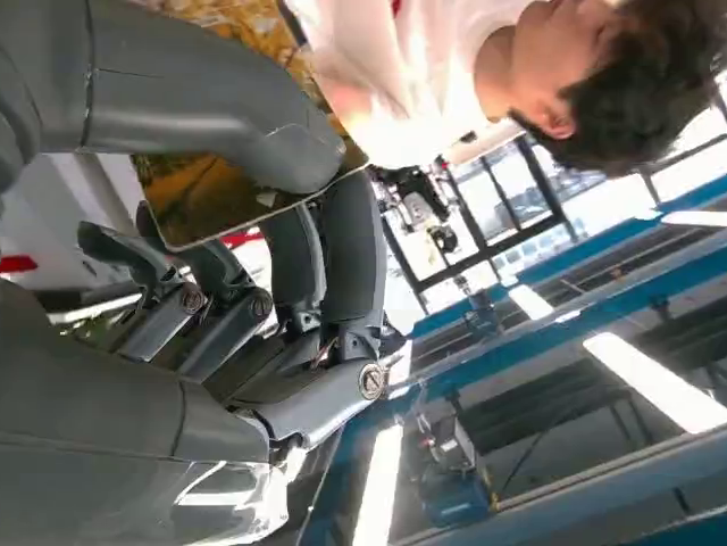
depth reading for the point at x=720, y=355:
9 feet
viewer distance to the point at x=612, y=322:
13 feet
depth of the point at x=724, y=267:
12 feet
larger camera distance the point at x=682, y=289 or the point at x=707, y=460:
the point at x=682, y=289
depth to the point at x=470, y=509:
6 feet
the point at x=702, y=468 z-depth:
6 feet
direct distance the point at x=682, y=289–the point at x=707, y=460:
8 feet
